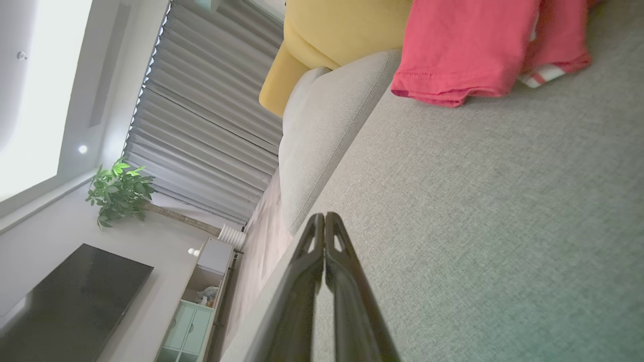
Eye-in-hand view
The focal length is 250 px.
The photo places the spot at <59, 254> at a depth of 229 cm.
The distance separating the spot at <130, 160> and the spot at <125, 200> is roughly 93 cm.
Of the spot at <125, 200> and the spot at <464, 61>, the shallower in depth is the spot at <464, 61>.
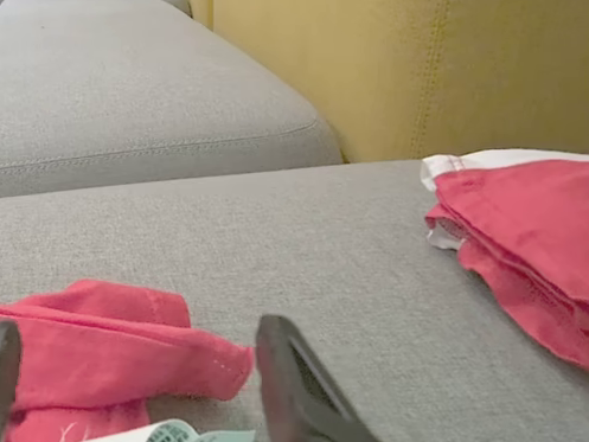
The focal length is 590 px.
The photo places the spot at <364, 109> at a depth of 68 cm.
The distance separating the spot at <571, 273> and the spot at <229, 157> is roughly 41 cm.
Of the spot at <381, 52> and the spot at <135, 378>, the shallower in depth is the spot at <135, 378>.
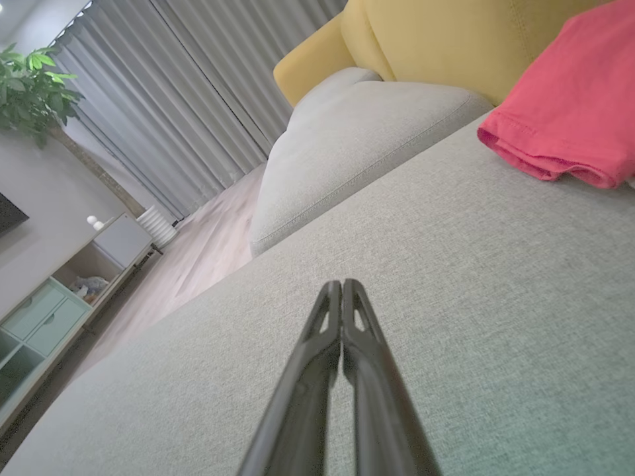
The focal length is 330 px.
The photo places the spot at <12, 25> at a depth of 315 cm.
The distance separating the spot at <5, 231> and the spot at <296, 18> is roughly 293 cm.
Of the spot at <219, 272> and the spot at <351, 60>, the shallower in depth is the spot at <219, 272>.
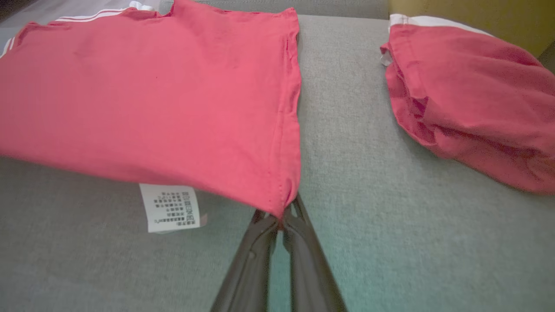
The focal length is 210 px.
The photo places the spot at <509, 100> at a depth of 16 cm.
The distance separating the spot at <275, 99> and the spot at <186, 249> is roughly 15 cm.
Of the spot at <186, 249> and the spot at <275, 99>, the shallower in depth is the spot at <186, 249>.
